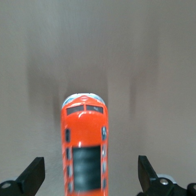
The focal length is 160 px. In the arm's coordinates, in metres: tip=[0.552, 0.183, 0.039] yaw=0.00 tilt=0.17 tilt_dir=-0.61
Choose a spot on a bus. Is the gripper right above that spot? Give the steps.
Bus: pixel (85, 143)
Where the gripper would land: (92, 159)
Error right in the image ≈ -0.006 m
Error up in the image ≈ 0.026 m
Image right, in the arm's axes = (cos(yaw), sin(yaw)) = (cos(0.00), sin(0.00)) = (1.000, 0.000)
Image up, in the arm's axes = (-sin(yaw), cos(yaw)) = (0.000, 1.000)
Move = error right · image right + error up · image up = -0.006 · (1.000, 0.000) + 0.026 · (0.000, 1.000) = (-0.006, 0.026) m
Goal = tip + move = (0.552, 0.183) + (-0.006, 0.026) = (0.546, 0.209) m
Distance to move = √((-0.006)² + 0.026²) = 0.027 m
Lined up (within 0.02 m)? 0.027 ≥ 0.02, so no
